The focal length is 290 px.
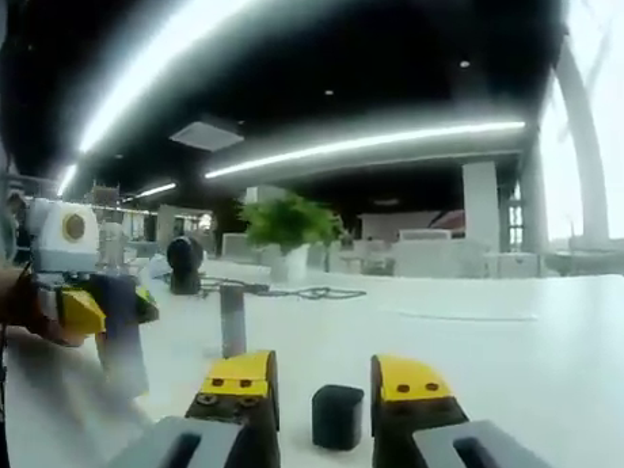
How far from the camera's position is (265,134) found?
13.441 feet

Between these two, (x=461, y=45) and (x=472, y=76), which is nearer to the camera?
(x=461, y=45)

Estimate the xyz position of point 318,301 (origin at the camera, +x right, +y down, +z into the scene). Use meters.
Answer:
(0.013, 0.157, 0.653)

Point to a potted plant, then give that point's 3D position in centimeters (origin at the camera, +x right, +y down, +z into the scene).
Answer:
[289, 221], at (-7.5, -4.1, 96.6)

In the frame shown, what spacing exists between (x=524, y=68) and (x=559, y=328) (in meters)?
3.207

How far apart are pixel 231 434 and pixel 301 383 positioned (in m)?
0.216

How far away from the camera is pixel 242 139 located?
13.188 feet

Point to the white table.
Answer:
(567, 372)

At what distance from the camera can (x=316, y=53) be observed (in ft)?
7.868

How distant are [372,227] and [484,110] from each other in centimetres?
278.9

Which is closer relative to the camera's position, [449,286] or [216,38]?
[449,286]

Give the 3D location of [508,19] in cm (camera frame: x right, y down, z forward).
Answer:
(165.2, -184.3, 150.7)

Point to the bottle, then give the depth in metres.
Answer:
[122,345], 0.151 metres

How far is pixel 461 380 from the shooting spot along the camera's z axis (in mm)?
228

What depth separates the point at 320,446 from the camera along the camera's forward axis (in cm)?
15.0

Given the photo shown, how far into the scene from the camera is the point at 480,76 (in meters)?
2.395

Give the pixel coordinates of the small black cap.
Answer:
(338, 415)

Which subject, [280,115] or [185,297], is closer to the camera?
[185,297]

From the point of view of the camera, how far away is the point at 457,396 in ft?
0.646

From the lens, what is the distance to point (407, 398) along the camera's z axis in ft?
0.234

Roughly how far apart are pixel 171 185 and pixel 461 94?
5.151m

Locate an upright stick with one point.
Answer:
(232, 318)
